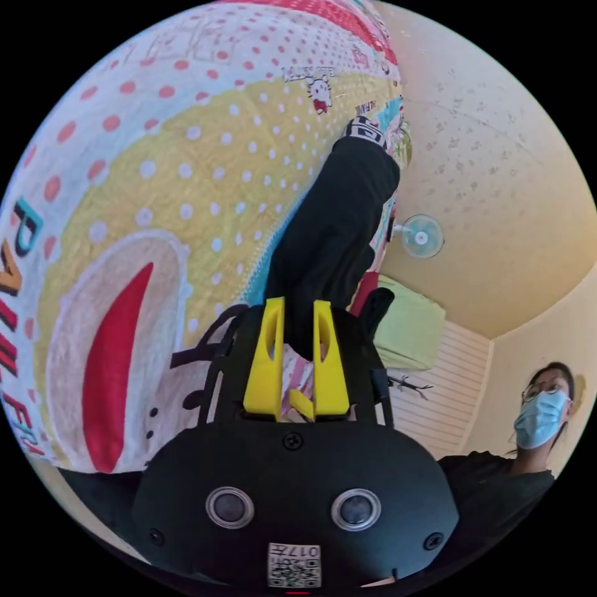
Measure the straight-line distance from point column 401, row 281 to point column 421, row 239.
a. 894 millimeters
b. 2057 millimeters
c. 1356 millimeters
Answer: a
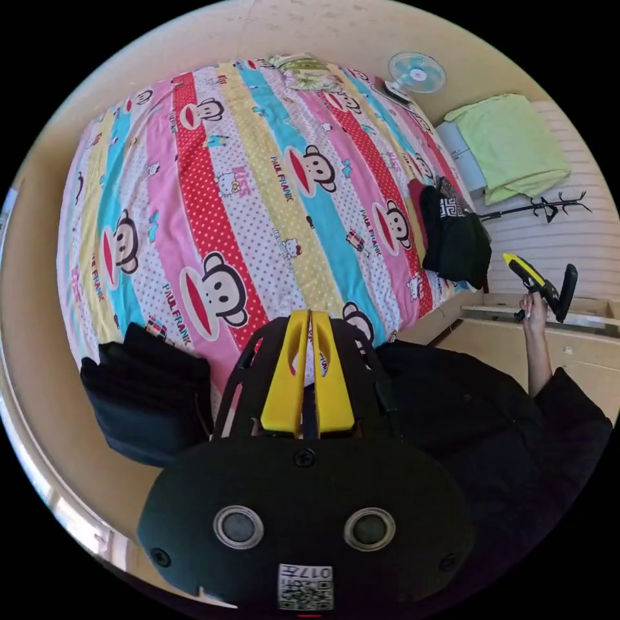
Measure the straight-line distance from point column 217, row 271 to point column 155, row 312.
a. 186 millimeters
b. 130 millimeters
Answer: a
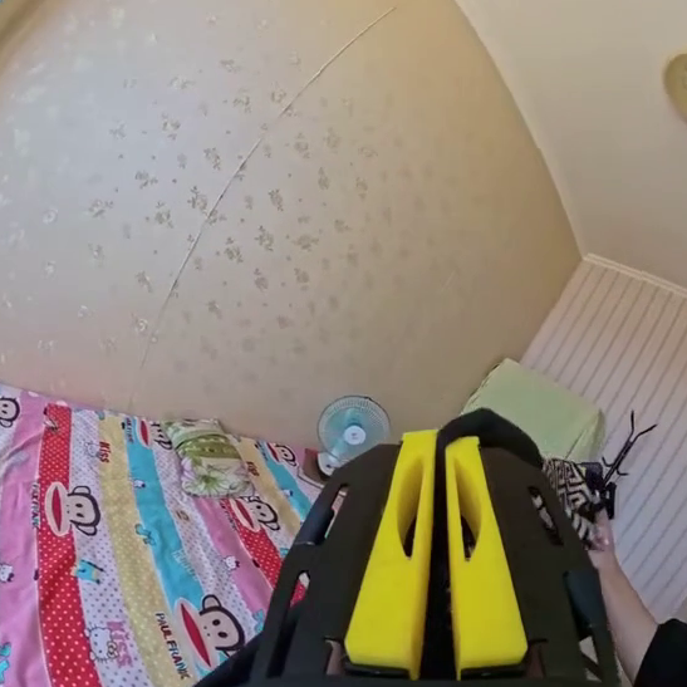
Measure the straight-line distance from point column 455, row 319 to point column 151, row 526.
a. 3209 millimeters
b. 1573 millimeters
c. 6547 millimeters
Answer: b
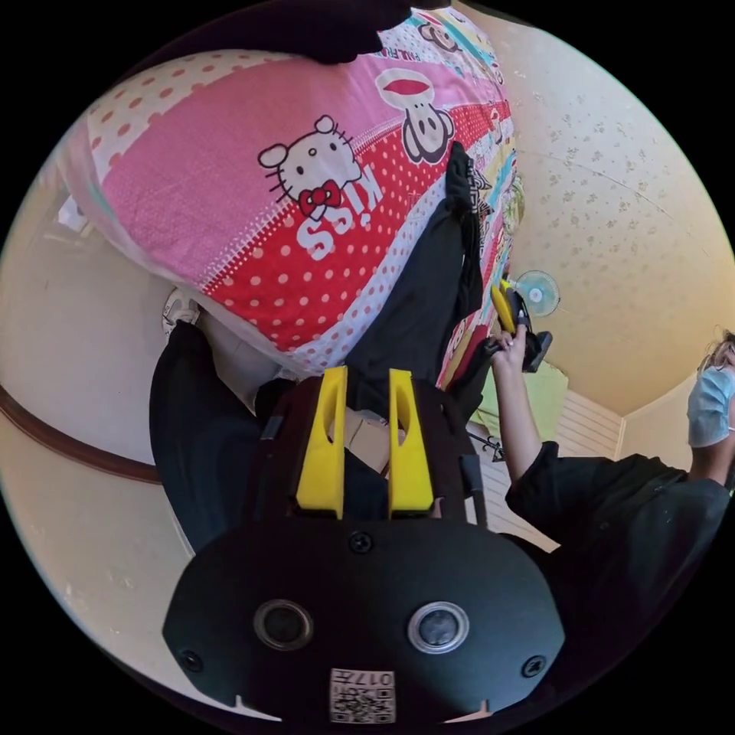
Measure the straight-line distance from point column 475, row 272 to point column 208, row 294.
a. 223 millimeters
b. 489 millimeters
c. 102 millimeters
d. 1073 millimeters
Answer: b
